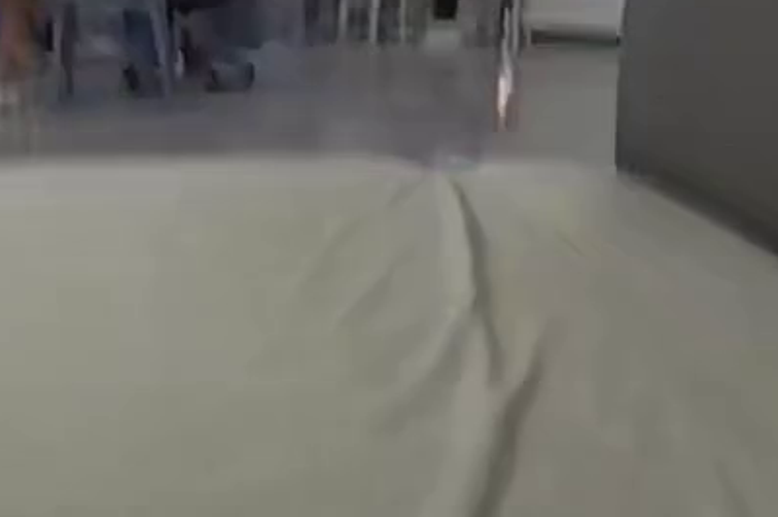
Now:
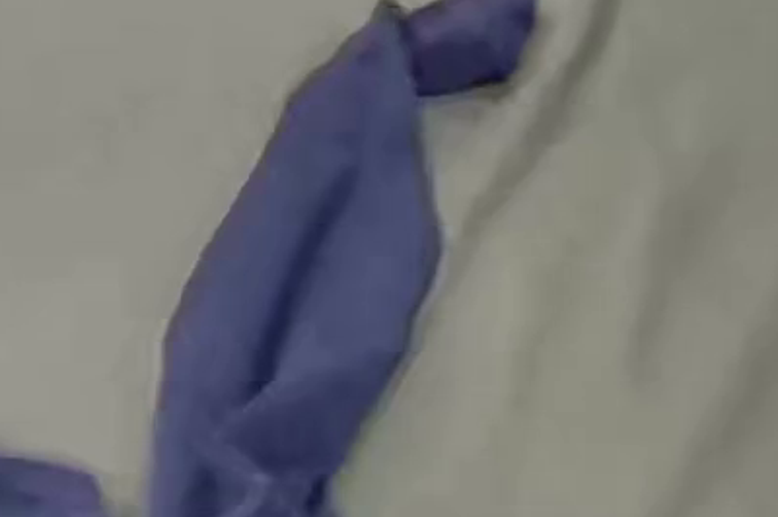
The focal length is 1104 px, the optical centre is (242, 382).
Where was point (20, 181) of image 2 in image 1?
out of view
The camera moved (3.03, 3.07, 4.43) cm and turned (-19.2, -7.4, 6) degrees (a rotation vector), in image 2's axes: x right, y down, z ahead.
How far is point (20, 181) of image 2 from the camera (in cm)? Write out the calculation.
Same point in image 1: out of view, so can't triangulate
Estimated depth: about 48.1 cm
